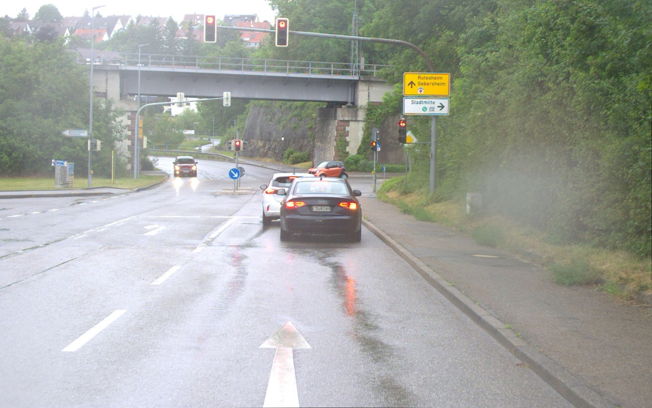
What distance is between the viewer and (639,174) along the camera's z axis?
17.3 m

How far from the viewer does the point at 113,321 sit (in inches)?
471

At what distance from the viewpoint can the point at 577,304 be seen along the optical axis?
45.2ft

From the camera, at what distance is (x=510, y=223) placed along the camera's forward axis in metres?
27.8

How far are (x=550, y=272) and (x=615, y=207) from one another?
1.78 metres

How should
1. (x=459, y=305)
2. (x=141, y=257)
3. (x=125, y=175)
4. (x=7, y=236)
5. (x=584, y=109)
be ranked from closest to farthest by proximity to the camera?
(x=459, y=305) < (x=141, y=257) < (x=584, y=109) < (x=7, y=236) < (x=125, y=175)

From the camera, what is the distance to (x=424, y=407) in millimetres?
7778

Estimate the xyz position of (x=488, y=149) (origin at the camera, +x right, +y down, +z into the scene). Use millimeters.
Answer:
(4657, -1427, 32841)

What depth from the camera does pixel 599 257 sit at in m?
18.6

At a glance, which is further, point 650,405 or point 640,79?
point 640,79

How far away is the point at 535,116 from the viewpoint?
25441 millimetres

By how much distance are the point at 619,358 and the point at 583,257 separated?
30.5ft

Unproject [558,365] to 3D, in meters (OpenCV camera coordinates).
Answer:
(1.83, 1.28, 9.09)

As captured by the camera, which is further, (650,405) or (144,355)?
(144,355)

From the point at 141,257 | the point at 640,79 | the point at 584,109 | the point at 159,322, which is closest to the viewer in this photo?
the point at 159,322

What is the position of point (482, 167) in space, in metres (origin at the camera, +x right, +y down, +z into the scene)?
(4.47, -0.90, 32.92)

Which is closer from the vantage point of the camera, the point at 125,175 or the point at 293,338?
the point at 293,338

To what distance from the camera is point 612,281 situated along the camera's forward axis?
16.3 meters

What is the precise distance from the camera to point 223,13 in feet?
129

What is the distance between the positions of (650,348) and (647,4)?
992cm

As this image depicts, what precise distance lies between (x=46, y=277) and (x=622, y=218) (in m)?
8.79

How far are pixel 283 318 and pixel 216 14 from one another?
2816 centimetres

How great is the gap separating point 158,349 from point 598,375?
12.7ft
